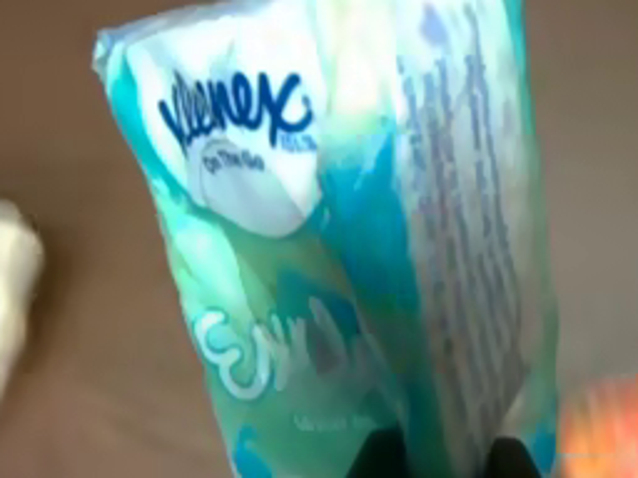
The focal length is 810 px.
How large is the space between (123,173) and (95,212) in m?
0.023

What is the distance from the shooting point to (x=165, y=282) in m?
0.415

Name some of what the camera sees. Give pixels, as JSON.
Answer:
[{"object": "tissue pack", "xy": [365, 235]}]

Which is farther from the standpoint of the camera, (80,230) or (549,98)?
(80,230)

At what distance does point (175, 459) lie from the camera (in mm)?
401

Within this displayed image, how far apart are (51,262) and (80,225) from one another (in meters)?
0.023

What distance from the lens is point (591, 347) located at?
37.4 cm

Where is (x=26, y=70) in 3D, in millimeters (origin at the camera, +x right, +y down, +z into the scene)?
(-148, -88, 445)

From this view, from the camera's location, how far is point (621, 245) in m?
0.378

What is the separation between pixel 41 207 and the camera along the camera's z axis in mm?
432

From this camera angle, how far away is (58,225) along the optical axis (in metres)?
0.429

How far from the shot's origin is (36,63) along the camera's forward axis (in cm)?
44.5

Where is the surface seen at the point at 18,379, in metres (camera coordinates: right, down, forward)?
(-0.138, 0.065, 0.420)

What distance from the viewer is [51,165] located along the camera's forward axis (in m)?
0.435

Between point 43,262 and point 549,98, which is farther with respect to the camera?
point 43,262

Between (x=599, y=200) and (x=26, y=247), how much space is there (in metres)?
0.262

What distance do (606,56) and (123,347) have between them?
279mm
